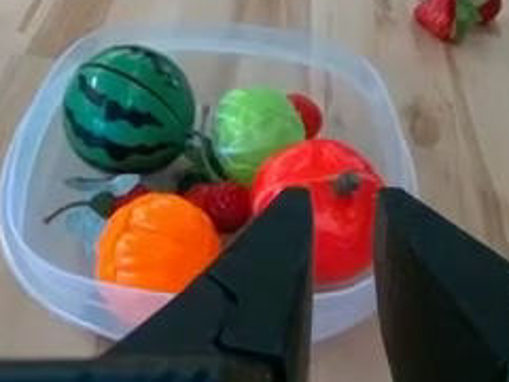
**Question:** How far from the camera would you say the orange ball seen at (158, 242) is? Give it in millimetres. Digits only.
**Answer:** 257

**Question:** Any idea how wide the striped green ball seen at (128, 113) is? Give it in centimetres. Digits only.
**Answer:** 5.9

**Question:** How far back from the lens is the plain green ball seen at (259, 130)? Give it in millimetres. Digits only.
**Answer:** 308

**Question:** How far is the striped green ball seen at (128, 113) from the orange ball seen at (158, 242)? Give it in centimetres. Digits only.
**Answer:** 7.2

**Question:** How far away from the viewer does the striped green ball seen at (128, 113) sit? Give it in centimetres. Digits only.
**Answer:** 30.5

